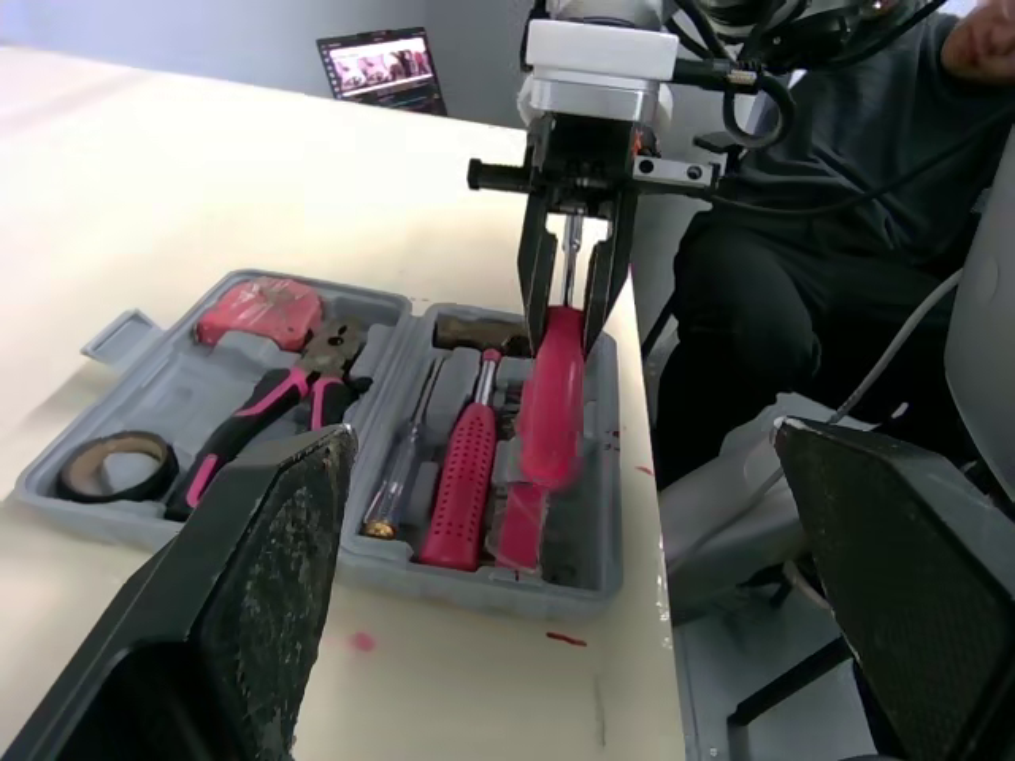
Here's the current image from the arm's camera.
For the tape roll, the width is 0.045 m.
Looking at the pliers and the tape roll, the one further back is the pliers.
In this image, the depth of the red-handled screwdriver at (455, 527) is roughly 0.254 m.
